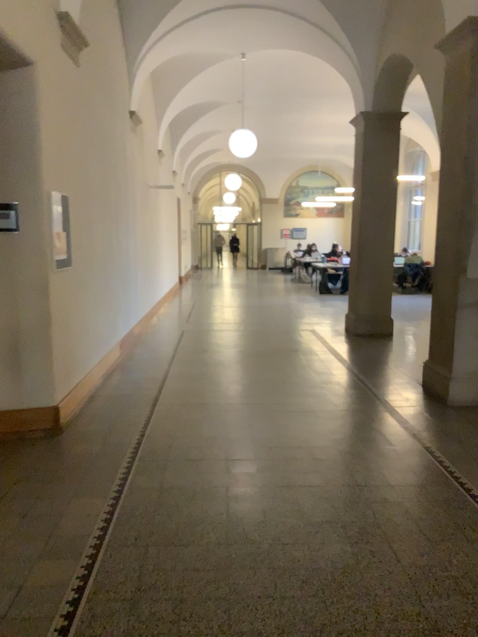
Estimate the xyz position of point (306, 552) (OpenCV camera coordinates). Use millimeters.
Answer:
(327, 1157, 2562)

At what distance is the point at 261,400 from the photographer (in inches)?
189

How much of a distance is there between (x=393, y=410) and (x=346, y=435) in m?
0.73

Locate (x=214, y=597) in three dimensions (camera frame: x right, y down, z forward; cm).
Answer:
(-10, 121, 225)

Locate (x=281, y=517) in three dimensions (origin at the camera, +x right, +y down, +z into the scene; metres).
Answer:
(0.23, 1.11, 2.87)

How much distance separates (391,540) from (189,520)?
1037 mm

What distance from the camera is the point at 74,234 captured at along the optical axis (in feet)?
14.7

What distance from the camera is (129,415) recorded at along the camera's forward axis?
445 cm

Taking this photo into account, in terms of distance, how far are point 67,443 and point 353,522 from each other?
83.4 inches

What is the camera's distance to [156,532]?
2719 millimetres

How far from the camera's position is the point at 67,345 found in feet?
14.0

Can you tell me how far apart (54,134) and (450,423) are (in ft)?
12.4

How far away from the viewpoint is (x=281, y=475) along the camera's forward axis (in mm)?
3373

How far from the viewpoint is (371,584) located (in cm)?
233

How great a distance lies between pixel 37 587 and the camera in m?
2.29

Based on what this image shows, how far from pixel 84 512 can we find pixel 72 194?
2596 mm

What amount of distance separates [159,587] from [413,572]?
1140mm

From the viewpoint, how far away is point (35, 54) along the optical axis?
3689mm
